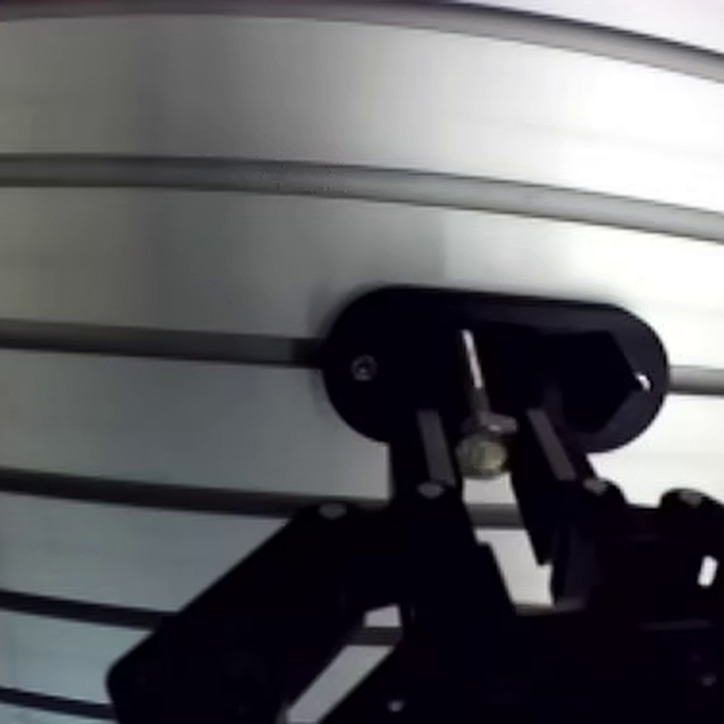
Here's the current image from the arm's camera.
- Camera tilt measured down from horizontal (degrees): 73
